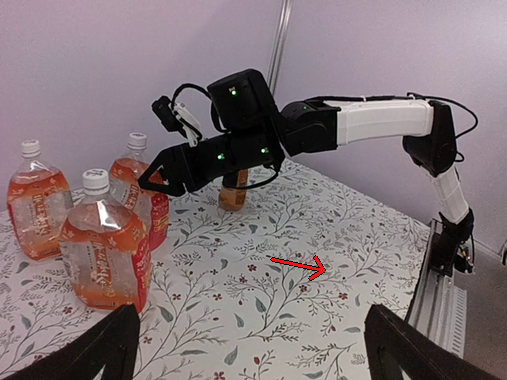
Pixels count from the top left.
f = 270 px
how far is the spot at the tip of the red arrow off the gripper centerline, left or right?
right: 5.2 inches

